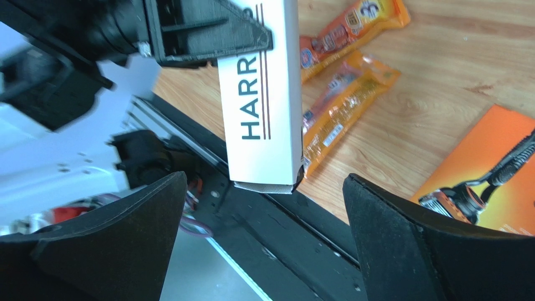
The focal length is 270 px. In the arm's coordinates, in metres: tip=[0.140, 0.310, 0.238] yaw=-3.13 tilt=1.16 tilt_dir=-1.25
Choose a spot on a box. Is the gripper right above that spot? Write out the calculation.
Box: at (261, 74)
Spot straight below the gripper: (370, 190)
Error right in the picture ≈ -0.020 m
Error up in the picture ≈ 0.078 m
Picture right, in the arm's axes = (cos(yaw), sin(yaw)) = (cos(-3.13), sin(-3.13)) = (-1.000, -0.012)
Picture up, in the arm's axes = (-sin(yaw), cos(yaw)) = (0.012, -1.000)
Move = error right * picture right + error up * picture up = -0.020 * (-1.000, -0.012) + 0.078 * (0.012, -1.000) = (0.021, -0.078) m
New position = tip + move = (0.140, 0.310) + (0.021, -0.078) = (0.161, 0.232) m
Distance to move = sqrt(0.021^2 + (-0.078)^2) = 0.081 m
Lined up (within 0.02 m)? 0.081 >= 0.02, so no
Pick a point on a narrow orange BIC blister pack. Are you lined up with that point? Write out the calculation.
Narrow orange BIC blister pack: at (372, 16)
Spot straight below the gripper: (370, 190)
Error right in the picture ≈ 0.026 m
Error up in the picture ≈ 0.207 m
Picture right, in the arm's axes = (cos(yaw), sin(yaw)) = (cos(-3.13), sin(-3.13)) = (-1.000, -0.012)
Picture up, in the arm's axes = (-sin(yaw), cos(yaw)) = (0.012, -1.000)
Move = error right * picture right + error up * picture up = 0.026 * (-1.000, -0.012) + 0.207 * (0.012, -1.000) = (-0.024, -0.207) m
New position = tip + move = (0.140, 0.310) + (-0.024, -0.207) = (0.116, 0.103) m
Distance to move = sqrt((-0.024)^2 + (-0.207)^2) = 0.208 m
Lined up (within 0.02 m)? 0.208 >= 0.02, so no
